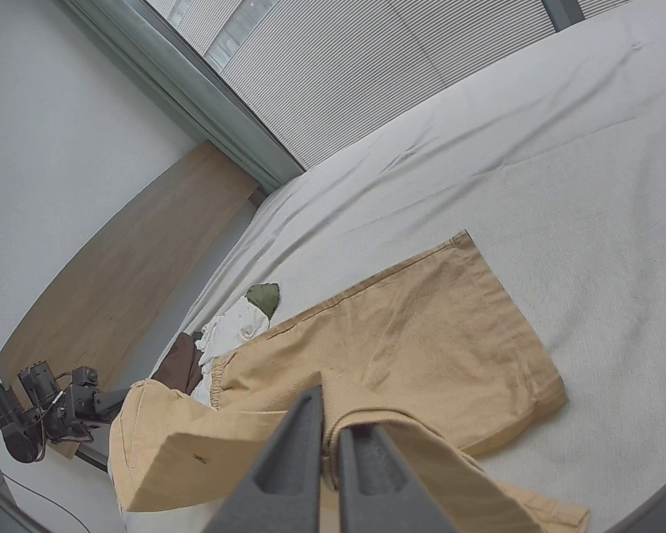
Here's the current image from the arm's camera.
further back: the surface at 333,114 or the surface at 290,168: the surface at 290,168
farther target (the surface at 304,142, the surface at 275,243): the surface at 304,142
distance from camera to the surface at 129,88: 1033 mm
the surface at 539,91 distance from lens: 402 mm
straight-line distance the surface at 539,91 to the surface at 391,50: 692 mm
depth of the surface at 391,50: 855 mm
